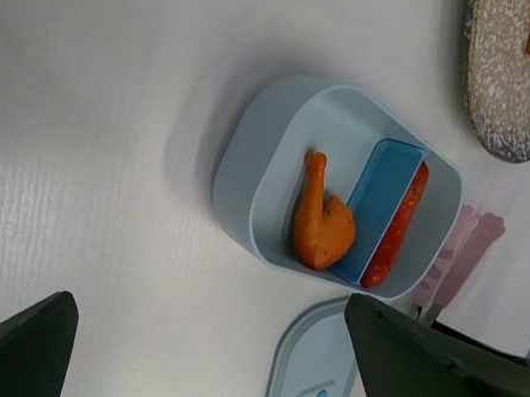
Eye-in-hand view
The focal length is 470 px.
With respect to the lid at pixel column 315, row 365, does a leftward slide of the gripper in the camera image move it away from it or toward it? Away from it
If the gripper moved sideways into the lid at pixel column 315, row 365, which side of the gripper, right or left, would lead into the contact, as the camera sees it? Right
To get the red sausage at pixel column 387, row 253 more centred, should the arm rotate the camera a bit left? No
